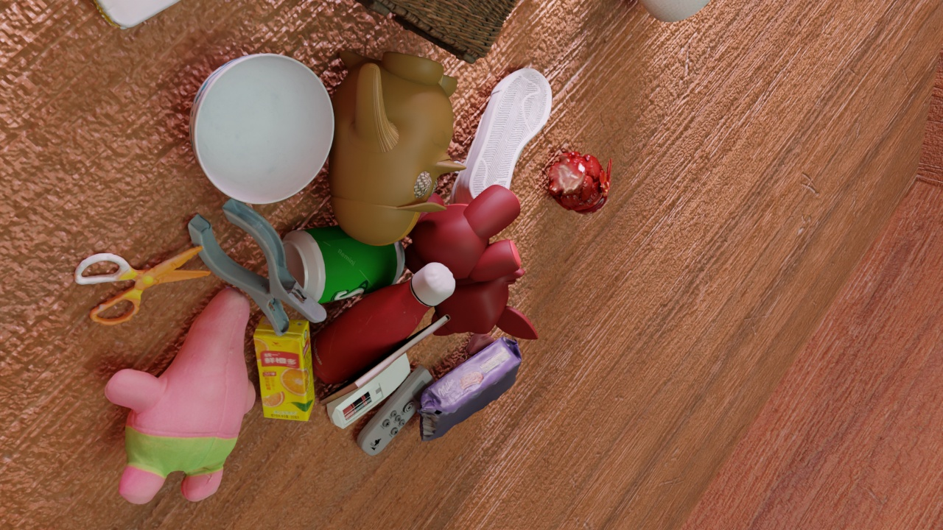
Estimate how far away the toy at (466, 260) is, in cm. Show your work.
Edges: (487, 187), (486, 333)
Real size across the line of sight: about 18.1 cm
Apparent size = sqrt((487 - 486)^2 + (333 - 187)^2) = 146 px
Focal length: about 680 px
Depth = focal length * real size / apparent size = 680 * 18.1 / 146 = 84.3 cm
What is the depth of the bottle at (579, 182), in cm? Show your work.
Edges: (548, 181), (610, 181)
Real size across the line of sight: about 10.1 cm
Apparent size = 610 - 548 = 62 px
Depth = focal length * real size / apparent size = 680 * 10.1 / 62 = 110.8 cm
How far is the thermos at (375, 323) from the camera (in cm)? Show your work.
Edges: (314, 373), (449, 270)
Real size across the line of sight: about 20.4 cm
Apparent size = sqrt((449 - 314)^2 + (373 - 270)^2) = 170 px
Depth = focal length * real size / apparent size = 680 * 20.4 / 170 = 81.6 cm
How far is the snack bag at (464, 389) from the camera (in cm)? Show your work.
Edges: (420, 421), (520, 353)
Real size across the line of sight: about 19.5 cm
Apparent size = sqrt((520 - 420)^2 + (421 - 353)^2) = 121 px
Depth = focal length * real size / apparent size = 680 * 19.5 / 121 = 109.6 cm
